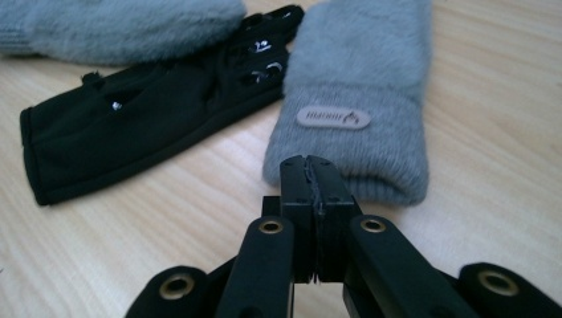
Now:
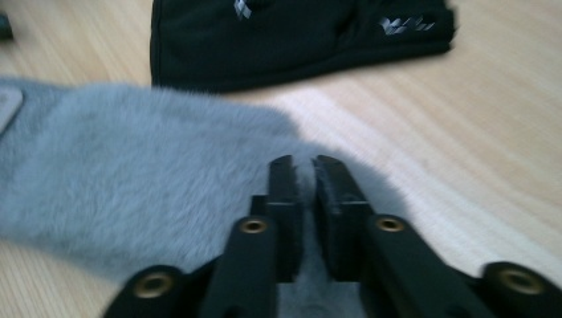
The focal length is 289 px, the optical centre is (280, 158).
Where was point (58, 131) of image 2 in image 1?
out of view
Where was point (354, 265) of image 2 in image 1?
on the gripper
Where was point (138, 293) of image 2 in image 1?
on the gripper
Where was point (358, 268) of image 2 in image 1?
on the gripper
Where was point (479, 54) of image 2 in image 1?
hidden
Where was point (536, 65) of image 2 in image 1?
hidden
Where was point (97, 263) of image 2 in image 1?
out of view
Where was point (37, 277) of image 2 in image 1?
out of view
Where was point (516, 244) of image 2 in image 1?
hidden
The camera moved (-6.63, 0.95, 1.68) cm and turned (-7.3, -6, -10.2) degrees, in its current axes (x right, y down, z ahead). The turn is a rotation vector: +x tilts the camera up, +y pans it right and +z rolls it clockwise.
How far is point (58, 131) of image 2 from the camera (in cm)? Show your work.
Same point in image 1: out of view, so can't triangulate
Depth ≈ 15.7 cm
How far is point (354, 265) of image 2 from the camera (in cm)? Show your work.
Same point in image 1: it moves with the camera, so can't triangulate
Depth ≈ 7.3 cm
